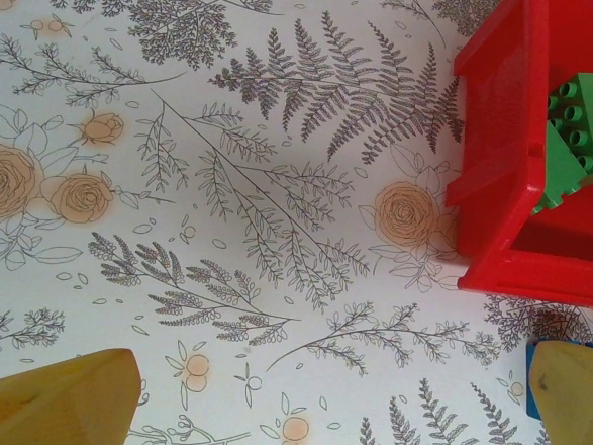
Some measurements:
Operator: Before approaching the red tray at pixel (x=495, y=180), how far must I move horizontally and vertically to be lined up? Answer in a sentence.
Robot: Aiming the tool tip at the red tray at pixel (x=495, y=180) without moving forward requires 7.6 centimeters to the right and 0.9 centimeters up.
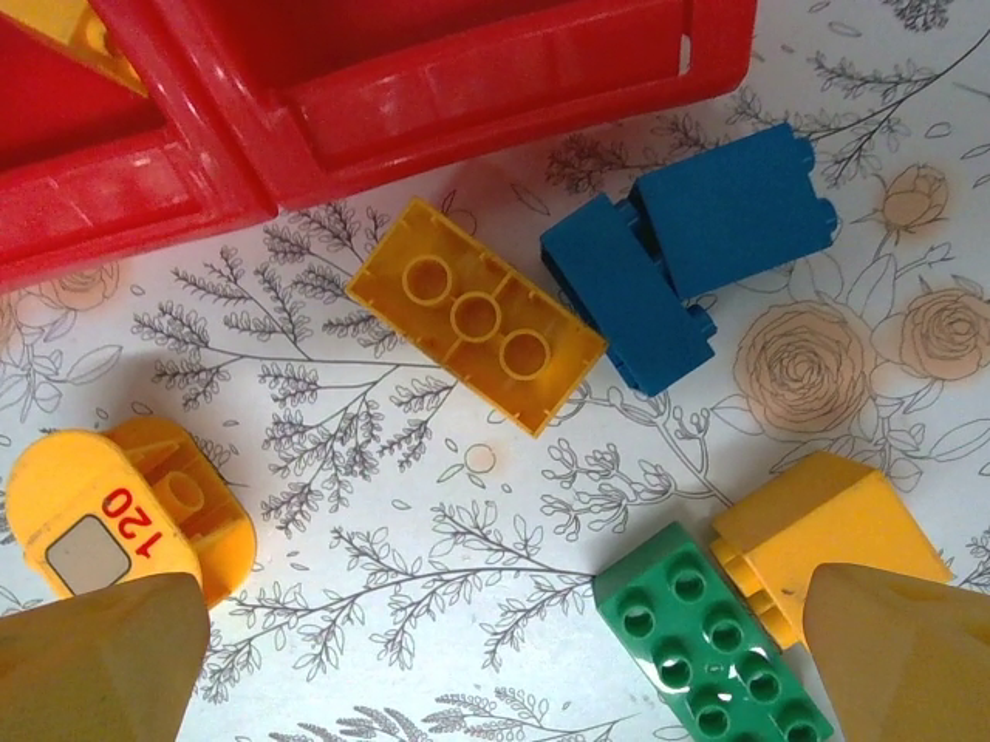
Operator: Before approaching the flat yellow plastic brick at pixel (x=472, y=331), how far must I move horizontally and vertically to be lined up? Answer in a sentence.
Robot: Aiming the tool tip at the flat yellow plastic brick at pixel (x=472, y=331) without moving forward requires 0.8 centimeters to the left and 1.3 centimeters up.
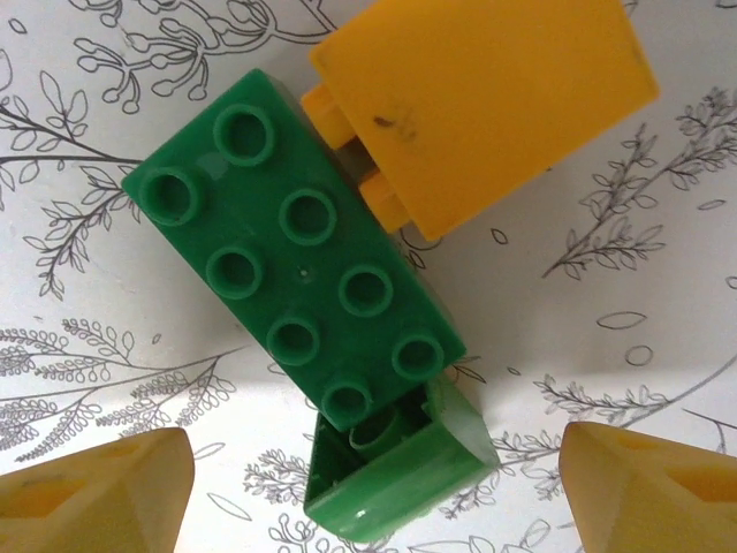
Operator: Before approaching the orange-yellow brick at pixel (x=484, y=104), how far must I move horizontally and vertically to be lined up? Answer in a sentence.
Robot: Aiming the tool tip at the orange-yellow brick at pixel (x=484, y=104) without moving forward requires 1.4 centimeters to the right and 6.7 centimeters up.
